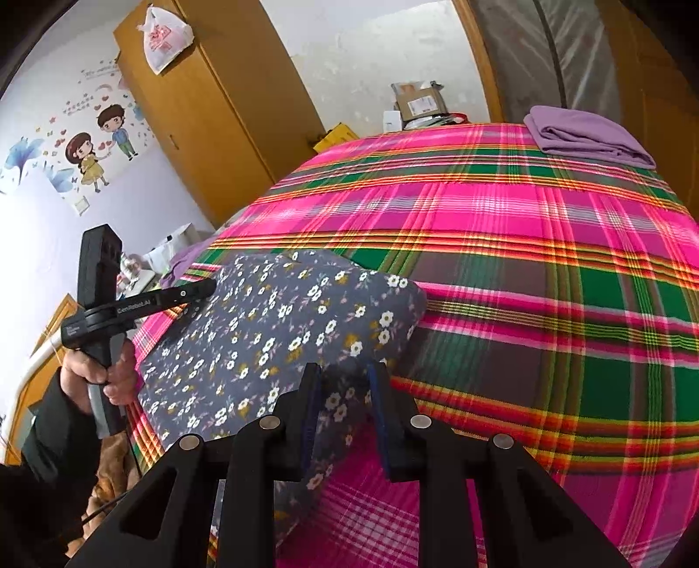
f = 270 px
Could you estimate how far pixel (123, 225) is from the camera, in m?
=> 1.174
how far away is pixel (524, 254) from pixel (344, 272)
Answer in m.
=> 0.144
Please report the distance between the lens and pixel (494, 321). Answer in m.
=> 0.156
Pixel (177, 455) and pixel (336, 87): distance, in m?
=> 1.646
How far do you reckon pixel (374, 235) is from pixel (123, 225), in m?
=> 1.717
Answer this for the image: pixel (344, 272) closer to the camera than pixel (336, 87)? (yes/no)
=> Yes.
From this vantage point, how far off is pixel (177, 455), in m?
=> 0.058
